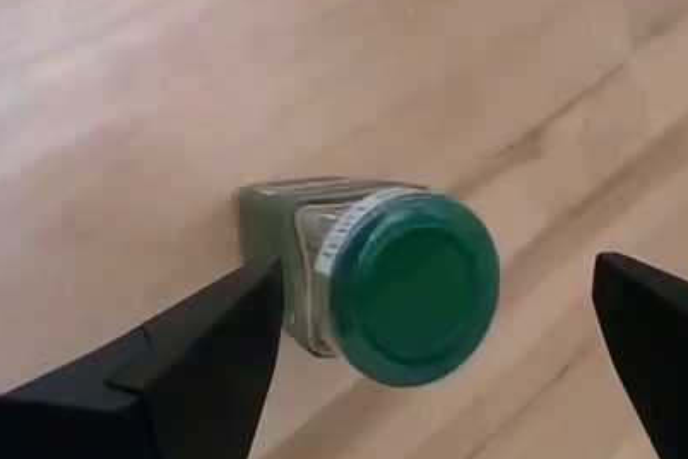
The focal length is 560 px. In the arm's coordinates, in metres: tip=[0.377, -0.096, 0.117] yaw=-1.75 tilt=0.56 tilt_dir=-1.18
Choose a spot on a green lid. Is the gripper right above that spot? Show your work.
Green lid: at (411, 283)
Spot straight below the gripper: (401, 270)
Gap right in the picture ≈ 0.003 m
Gap up in the picture ≈ -0.004 m
Picture right, in the arm's axes = (cos(yaw), sin(yaw)) = (cos(-1.75), sin(-1.75)) = (-0.178, -0.984)
Picture up, in the arm's axes = (-sin(yaw), cos(yaw)) = (0.984, -0.178)
Move = gap right × picture right + gap up × picture up = 0.003 × (-0.178, -0.984) + (-0.004) × (0.984, -0.178) = (-0.004, -0.002) m
New position = tip + move = (0.377, -0.096) + (-0.004, -0.002) = (0.373, -0.098) m
Length of the move = √((-0.004)² + (-0.002)²) = 0.004 m
Lined up (within 0.02 m)? 0.004 < 0.02, so yes
